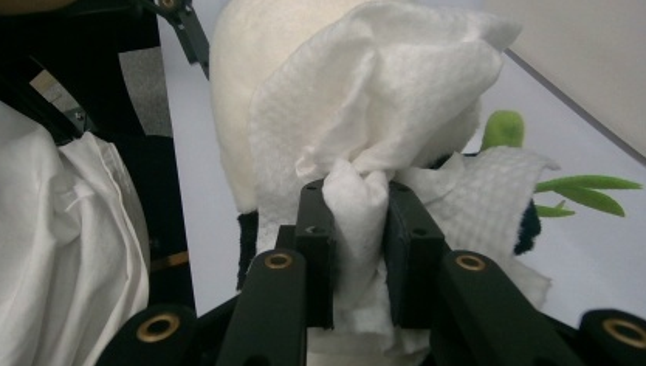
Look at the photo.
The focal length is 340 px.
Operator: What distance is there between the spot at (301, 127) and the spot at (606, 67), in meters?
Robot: roughly 0.267 m
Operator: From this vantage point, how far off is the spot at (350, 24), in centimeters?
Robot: Its depth is about 8.6 cm.
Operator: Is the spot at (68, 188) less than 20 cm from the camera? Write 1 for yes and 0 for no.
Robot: 0
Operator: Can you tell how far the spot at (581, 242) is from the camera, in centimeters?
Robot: Looks like 22.3 cm.
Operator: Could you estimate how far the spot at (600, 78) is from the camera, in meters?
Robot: Looks like 0.252 m.
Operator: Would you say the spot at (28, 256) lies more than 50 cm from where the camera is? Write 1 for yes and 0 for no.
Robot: 0
